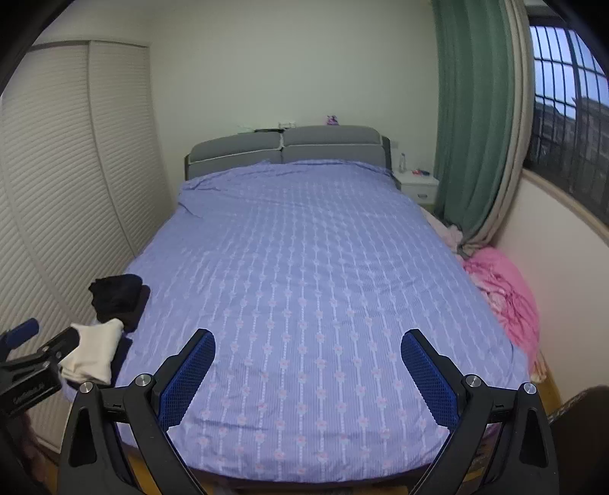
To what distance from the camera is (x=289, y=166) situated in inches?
74.20

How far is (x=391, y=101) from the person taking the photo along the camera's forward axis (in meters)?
1.96

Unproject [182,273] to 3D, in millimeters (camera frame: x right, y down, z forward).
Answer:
(-549, 50, 967)

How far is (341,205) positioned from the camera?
1.42 metres

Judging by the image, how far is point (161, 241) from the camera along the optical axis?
120.8cm

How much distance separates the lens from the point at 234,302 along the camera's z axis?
82.7 centimetres

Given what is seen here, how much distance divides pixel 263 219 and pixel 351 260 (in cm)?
59.1

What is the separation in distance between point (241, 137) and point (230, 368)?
2091mm

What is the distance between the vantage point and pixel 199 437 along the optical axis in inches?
17.82

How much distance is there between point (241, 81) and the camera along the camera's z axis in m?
1.85

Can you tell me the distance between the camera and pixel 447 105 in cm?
175.1

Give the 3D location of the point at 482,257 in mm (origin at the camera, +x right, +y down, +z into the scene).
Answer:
(1497, -39, 1570)

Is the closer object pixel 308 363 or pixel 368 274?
pixel 308 363

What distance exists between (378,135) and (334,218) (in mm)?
1371

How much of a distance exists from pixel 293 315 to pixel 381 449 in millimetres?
507

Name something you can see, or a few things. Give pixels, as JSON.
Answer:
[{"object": "barred window", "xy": [563, 94]}]

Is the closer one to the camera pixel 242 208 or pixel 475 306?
pixel 475 306

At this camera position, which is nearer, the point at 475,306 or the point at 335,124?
the point at 475,306
